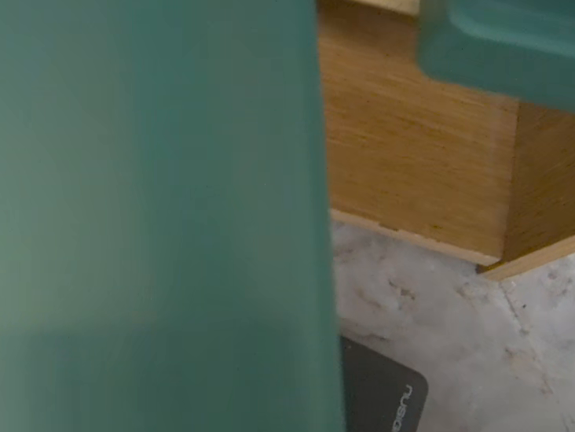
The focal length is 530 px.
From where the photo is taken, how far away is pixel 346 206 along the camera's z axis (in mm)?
316

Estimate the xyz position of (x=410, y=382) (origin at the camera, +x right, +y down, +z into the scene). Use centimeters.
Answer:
(5.6, 7.7, 28.8)

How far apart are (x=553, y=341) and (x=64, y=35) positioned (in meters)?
0.337

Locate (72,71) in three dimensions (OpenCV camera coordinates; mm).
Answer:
(-29, -18, 67)

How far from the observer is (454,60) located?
155 mm

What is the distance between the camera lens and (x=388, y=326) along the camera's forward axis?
1.061ft

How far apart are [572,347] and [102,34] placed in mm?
340

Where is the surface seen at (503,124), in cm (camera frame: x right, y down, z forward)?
(11.4, -4.7, 35.9)

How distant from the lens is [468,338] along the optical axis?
334mm

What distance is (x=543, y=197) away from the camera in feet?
1.030

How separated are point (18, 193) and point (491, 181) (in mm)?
314

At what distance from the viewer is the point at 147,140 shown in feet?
0.229

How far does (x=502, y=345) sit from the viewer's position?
33.8cm

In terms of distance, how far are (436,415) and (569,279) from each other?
110mm

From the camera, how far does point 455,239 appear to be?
326 mm

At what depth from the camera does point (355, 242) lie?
0.335 m
